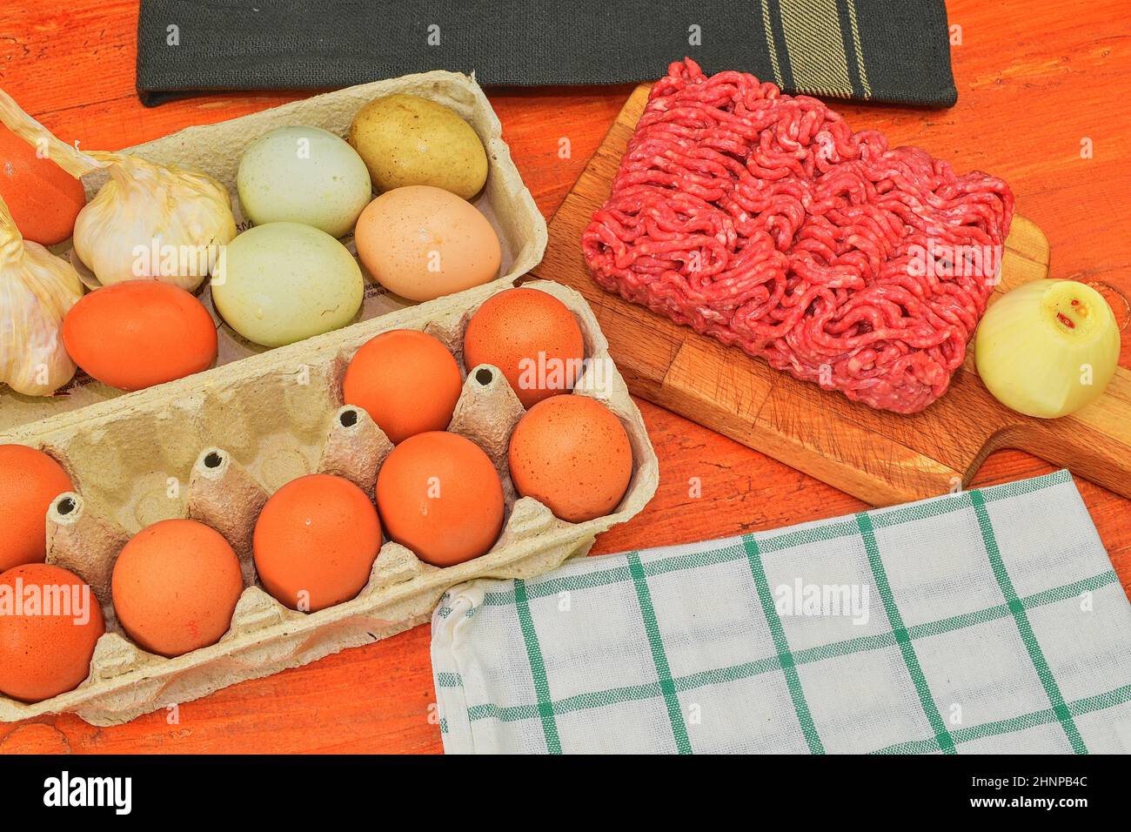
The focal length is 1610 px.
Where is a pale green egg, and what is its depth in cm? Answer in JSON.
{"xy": [286, 285], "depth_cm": 59.1}
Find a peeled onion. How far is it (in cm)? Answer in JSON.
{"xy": [1047, 347], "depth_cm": 61.2}
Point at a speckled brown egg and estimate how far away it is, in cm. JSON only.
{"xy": [177, 587], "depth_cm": 54.6}
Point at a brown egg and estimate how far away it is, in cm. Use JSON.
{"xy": [139, 334], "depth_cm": 57.6}
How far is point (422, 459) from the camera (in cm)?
56.2
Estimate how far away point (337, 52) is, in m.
0.701
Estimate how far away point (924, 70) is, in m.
0.713
